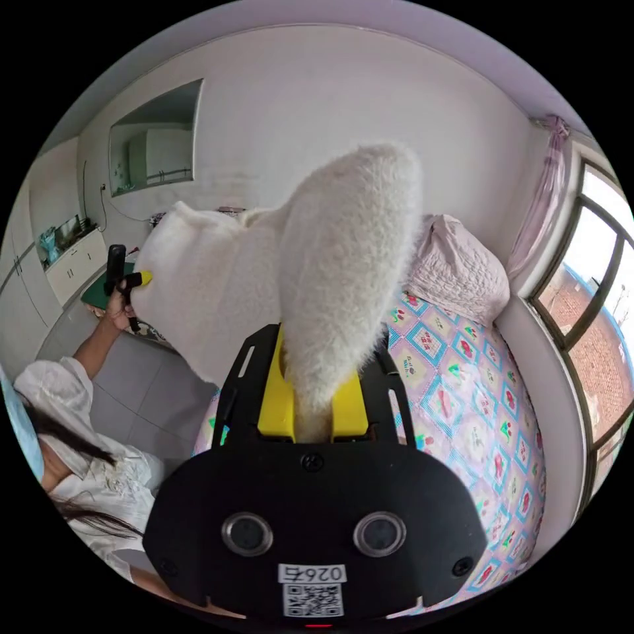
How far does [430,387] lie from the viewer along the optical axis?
2.585 ft

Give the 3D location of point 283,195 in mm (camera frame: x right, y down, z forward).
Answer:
(-283, -1060, 1349)

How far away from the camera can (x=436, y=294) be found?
1225 mm

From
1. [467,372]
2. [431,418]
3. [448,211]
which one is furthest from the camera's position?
[448,211]

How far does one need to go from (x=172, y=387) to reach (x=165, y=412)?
0.729 feet

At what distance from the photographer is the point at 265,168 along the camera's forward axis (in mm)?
1171

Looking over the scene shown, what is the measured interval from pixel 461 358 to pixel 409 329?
0.412 m

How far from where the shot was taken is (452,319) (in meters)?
1.196

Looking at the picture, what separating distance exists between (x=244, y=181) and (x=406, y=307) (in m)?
1.632

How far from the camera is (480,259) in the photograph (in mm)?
1040

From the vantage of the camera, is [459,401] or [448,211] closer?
[459,401]

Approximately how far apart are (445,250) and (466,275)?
25.3 centimetres

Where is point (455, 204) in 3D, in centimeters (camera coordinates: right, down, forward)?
(120.5, -102.3, 117.4)

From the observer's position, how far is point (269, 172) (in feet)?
3.937

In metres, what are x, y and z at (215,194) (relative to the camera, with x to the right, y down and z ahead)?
(-0.920, -1.150, 1.316)

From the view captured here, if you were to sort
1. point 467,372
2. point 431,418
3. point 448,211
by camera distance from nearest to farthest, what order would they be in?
1. point 431,418
2. point 467,372
3. point 448,211

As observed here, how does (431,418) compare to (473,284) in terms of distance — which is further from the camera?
(473,284)

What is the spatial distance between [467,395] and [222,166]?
7.768ft

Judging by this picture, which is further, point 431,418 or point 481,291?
point 481,291

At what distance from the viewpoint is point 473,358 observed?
3.186 ft

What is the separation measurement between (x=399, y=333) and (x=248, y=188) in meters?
1.621

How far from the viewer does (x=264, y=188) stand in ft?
4.275

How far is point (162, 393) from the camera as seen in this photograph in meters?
1.165
